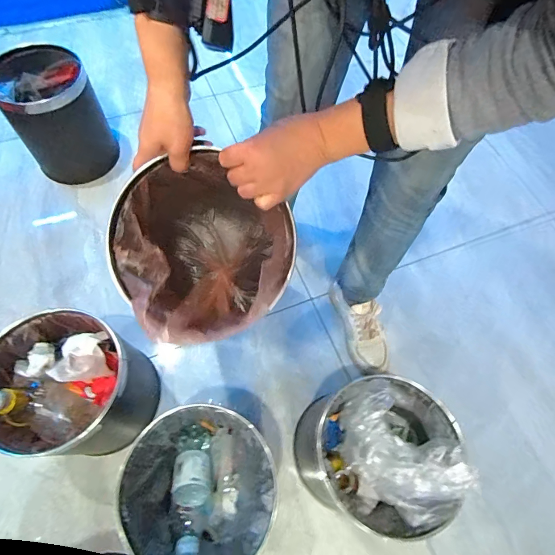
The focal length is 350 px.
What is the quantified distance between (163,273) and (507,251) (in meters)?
1.014

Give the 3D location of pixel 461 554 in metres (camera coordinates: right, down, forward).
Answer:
(0.353, 0.532, 0.700)

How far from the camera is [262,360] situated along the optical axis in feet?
2.763

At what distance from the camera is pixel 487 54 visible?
27.1 centimetres

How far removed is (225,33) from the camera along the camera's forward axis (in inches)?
13.59

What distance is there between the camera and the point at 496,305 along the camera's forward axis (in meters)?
0.946

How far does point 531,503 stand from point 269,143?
0.885 meters

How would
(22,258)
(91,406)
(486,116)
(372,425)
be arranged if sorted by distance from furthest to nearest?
(22,258) → (91,406) → (372,425) → (486,116)

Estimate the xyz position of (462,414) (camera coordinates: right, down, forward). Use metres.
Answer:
(0.419, 0.311, 0.822)

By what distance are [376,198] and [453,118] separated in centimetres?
28.9

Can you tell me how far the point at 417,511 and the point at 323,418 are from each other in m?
0.167

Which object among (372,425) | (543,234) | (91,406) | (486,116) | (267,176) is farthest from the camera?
(543,234)

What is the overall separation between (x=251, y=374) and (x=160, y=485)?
0.975ft

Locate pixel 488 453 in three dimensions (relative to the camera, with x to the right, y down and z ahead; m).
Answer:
(0.453, 0.379, 0.782)

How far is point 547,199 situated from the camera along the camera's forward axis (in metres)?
1.175

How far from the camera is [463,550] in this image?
702 millimetres

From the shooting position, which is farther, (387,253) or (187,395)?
(187,395)

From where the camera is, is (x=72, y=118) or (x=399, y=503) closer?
(x=399, y=503)

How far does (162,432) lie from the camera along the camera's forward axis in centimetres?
56.7

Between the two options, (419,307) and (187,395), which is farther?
(419,307)

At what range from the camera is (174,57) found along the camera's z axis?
0.332m

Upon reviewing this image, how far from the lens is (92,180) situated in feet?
3.381

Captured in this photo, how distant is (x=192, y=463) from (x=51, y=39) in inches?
58.54
